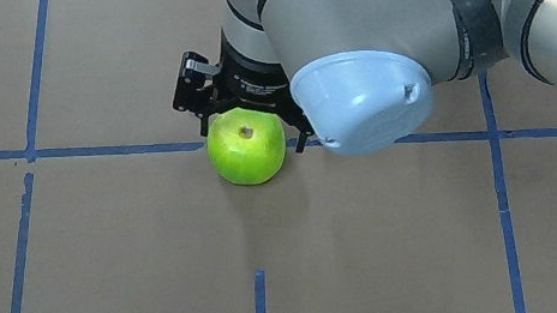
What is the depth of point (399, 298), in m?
0.805
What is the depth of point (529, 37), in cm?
48.4
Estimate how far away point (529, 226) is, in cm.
83.3
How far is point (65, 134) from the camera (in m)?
0.902
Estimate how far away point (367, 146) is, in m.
0.529
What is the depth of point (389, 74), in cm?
48.5
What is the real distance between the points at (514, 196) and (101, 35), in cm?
48.0
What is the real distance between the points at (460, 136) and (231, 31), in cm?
34.3
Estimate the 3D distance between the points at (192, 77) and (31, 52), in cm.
30.3
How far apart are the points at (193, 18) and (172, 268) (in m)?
0.293
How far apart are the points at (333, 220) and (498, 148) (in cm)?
19.0
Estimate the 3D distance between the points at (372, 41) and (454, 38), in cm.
5.2
